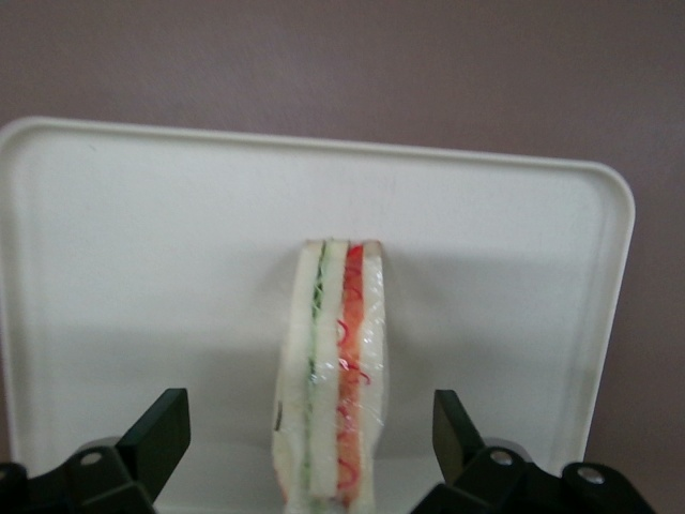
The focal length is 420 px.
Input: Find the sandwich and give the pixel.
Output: 333,375
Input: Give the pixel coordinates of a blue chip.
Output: can't see any blue chip
